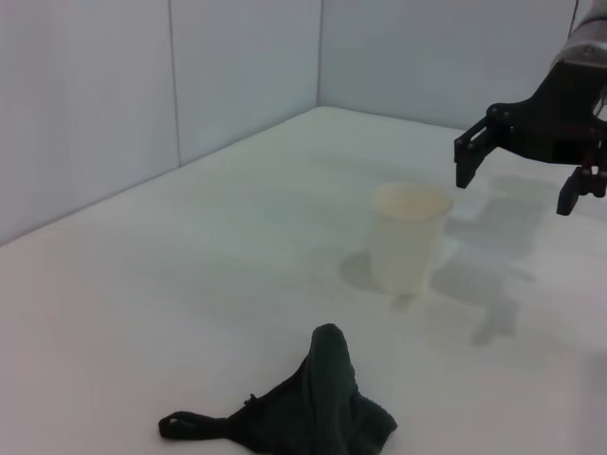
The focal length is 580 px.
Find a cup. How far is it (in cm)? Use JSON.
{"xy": [412, 210], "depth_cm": 50.2}
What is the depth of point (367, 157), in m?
0.80
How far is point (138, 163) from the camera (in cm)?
66.6
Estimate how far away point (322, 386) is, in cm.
36.8
